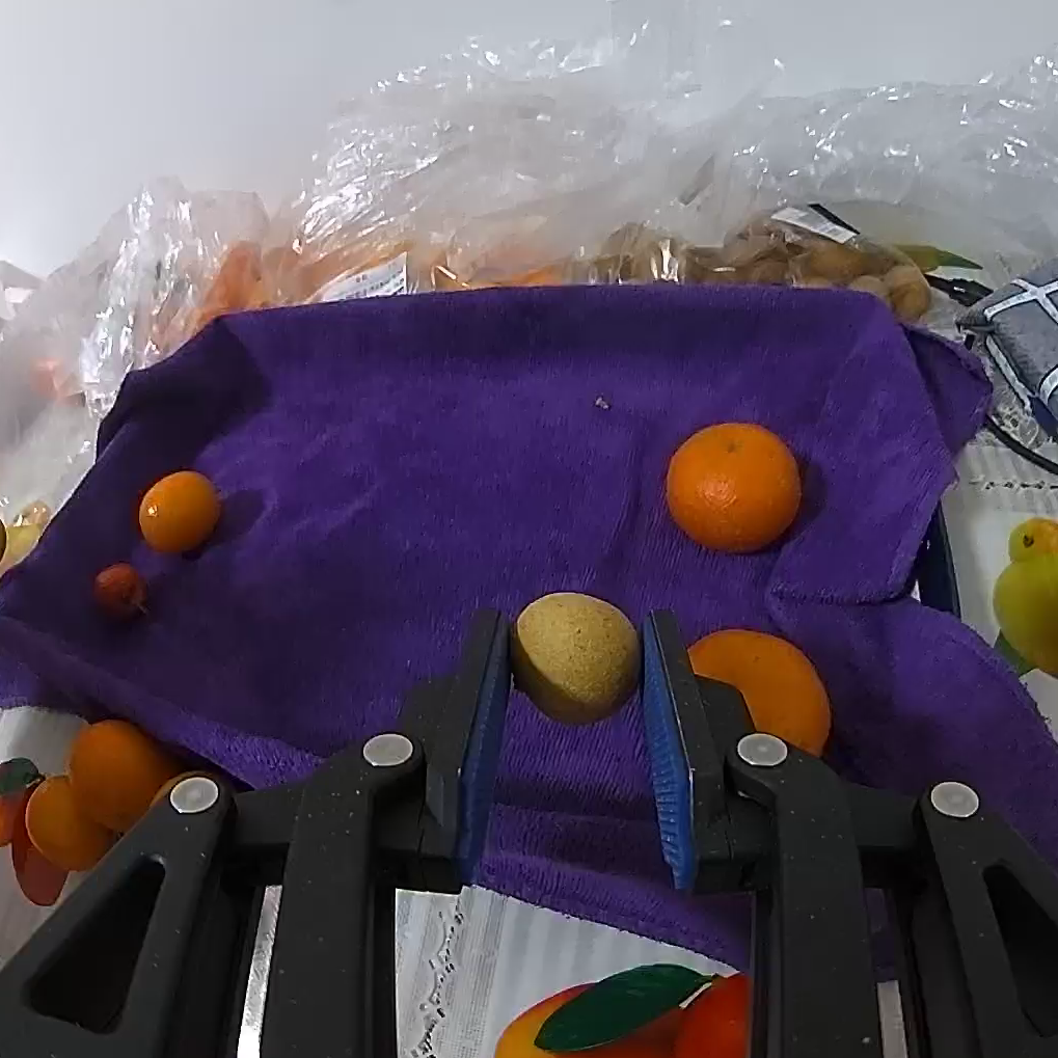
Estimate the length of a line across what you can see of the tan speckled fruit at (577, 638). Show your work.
Real span ~ 2.4 cm
Opposite edges: (577, 593), (577, 724)
Span in the image = 724 - 593 = 131 px
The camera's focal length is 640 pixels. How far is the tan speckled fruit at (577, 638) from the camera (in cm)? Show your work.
Depth = focal length * real span / span in the image = 640 * 2.4 / 131 = 11.7 cm
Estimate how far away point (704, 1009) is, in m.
0.104
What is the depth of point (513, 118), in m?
0.277
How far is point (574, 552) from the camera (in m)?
0.201
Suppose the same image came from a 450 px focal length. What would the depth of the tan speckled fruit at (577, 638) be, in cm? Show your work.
Depth = focal length * real span / span in the image = 450 * 2.4 / 131 = 8.2 cm
